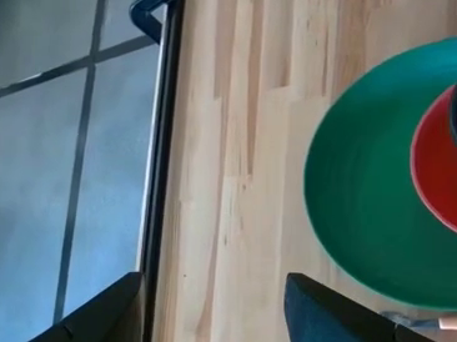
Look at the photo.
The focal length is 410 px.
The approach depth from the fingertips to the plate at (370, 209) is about 300mm.
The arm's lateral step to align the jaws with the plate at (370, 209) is 179mm to the right.
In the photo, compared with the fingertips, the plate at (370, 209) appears higher.
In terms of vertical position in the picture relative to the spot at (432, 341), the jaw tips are further up.
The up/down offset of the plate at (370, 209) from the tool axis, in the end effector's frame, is 73mm down.
